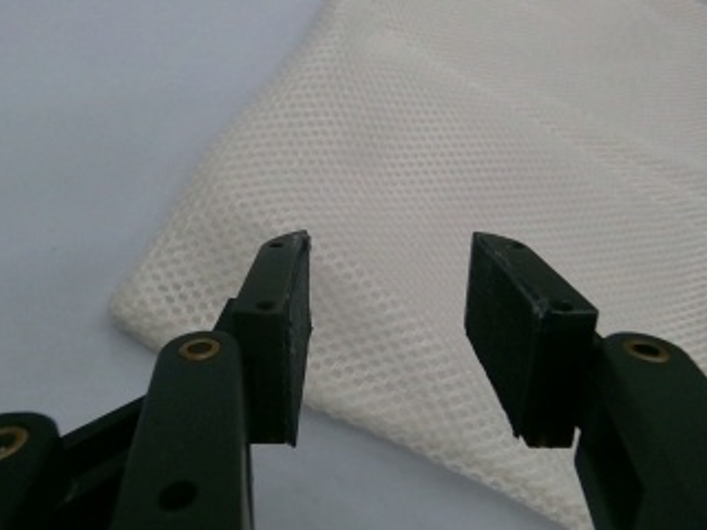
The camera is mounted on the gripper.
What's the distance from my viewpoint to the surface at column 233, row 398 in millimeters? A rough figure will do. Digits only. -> 62
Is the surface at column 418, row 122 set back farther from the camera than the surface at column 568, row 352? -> yes
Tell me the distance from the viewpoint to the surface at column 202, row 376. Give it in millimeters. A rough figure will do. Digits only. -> 66
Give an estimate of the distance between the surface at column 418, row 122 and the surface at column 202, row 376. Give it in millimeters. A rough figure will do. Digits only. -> 190
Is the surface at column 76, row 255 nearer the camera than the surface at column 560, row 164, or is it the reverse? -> surface at column 76, row 255
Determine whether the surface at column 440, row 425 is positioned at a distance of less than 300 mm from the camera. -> yes
